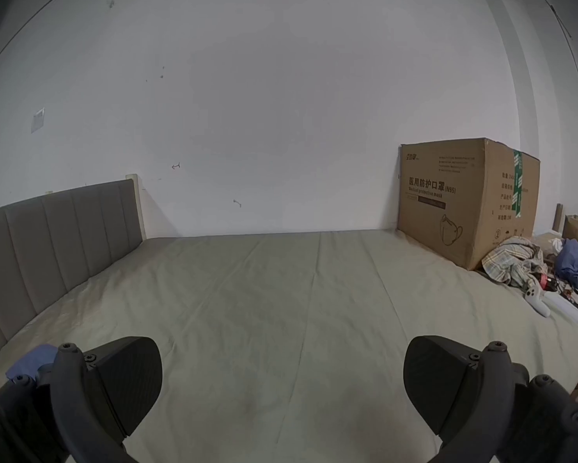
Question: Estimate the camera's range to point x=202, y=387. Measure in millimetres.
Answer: approx. 294 millimetres

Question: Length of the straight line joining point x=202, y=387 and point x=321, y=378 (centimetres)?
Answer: approx. 20.3 centimetres

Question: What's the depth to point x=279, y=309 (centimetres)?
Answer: approx. 52.7 centimetres

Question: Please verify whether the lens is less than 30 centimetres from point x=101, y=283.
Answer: no

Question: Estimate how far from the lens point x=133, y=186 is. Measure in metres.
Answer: approx. 1.007 metres

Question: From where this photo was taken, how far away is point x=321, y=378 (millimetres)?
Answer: approx. 324 millimetres

